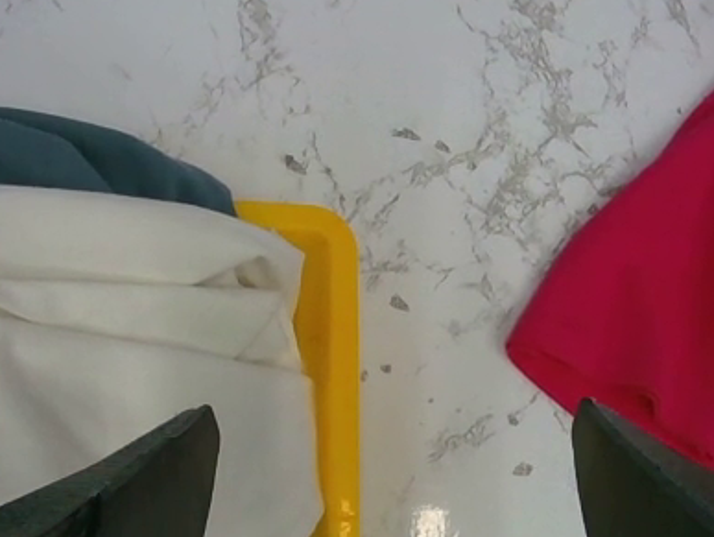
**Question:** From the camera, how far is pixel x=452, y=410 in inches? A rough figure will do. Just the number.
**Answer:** 14

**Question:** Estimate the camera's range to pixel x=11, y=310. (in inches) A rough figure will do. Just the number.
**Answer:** 9

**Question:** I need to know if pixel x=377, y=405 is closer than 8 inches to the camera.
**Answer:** No.

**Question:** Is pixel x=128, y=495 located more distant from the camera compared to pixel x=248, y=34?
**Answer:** No.

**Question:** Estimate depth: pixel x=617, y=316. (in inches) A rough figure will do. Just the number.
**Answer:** 15

